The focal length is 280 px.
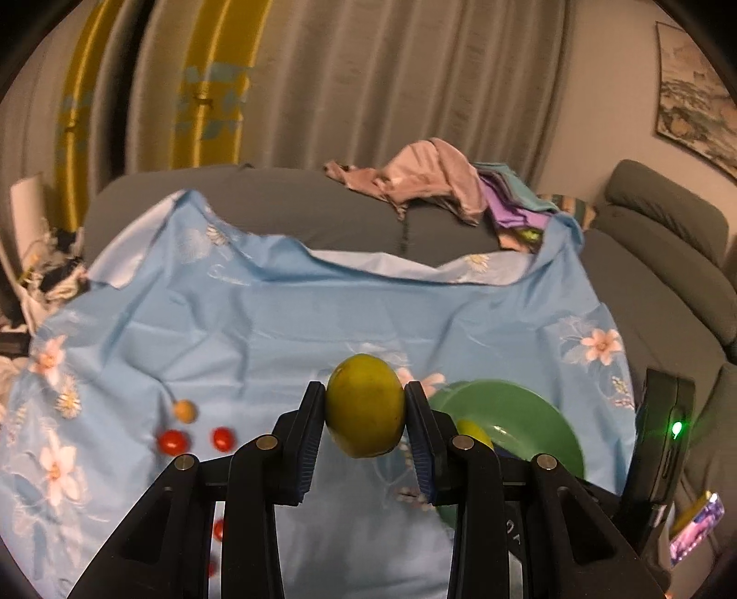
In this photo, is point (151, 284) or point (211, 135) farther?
point (211, 135)

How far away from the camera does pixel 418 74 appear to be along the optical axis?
29.33 inches

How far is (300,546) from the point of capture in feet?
0.64

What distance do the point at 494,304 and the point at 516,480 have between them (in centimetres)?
58.0

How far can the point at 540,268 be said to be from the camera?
24.27 inches

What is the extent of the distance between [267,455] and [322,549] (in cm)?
22.0

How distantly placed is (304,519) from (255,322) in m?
0.30

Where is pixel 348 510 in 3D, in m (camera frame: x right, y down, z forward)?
(-0.018, 0.195, 0.237)

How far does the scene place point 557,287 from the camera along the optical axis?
62.9 centimetres

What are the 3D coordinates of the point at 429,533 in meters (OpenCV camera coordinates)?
(0.063, 0.219, 0.220)

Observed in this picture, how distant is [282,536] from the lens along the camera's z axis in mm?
199

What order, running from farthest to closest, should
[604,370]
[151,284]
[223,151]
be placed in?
1. [223,151]
2. [604,370]
3. [151,284]

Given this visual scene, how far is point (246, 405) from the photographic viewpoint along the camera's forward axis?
0.999 ft

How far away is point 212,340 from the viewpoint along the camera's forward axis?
34.2 cm

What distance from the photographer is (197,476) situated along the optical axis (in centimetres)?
6.0

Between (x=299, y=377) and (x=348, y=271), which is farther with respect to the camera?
(x=348, y=271)

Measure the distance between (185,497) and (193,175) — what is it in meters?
0.64

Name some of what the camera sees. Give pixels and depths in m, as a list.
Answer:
- yellow-green fruit (365, 404): 0.102 m
- blue cloth (286, 332): 0.427 m
